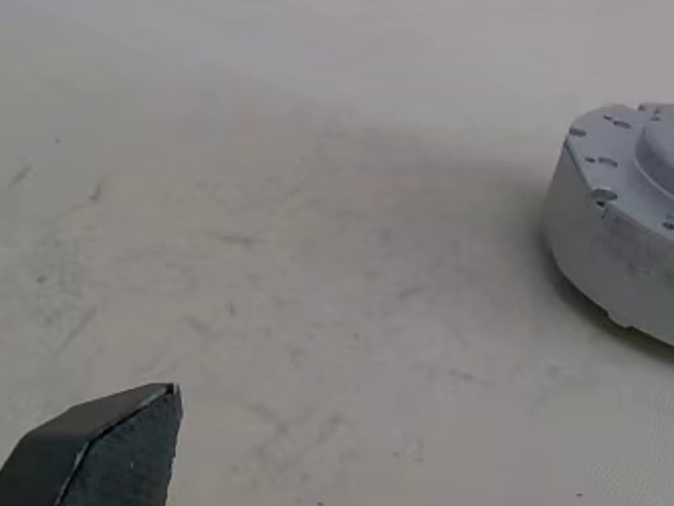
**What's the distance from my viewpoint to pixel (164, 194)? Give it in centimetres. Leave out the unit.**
23

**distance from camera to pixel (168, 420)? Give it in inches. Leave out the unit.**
4

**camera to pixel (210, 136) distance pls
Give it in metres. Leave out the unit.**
0.26

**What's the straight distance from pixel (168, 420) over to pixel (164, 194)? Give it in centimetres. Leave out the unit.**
14

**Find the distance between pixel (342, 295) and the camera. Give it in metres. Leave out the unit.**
0.20

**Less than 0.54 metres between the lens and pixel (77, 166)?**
yes

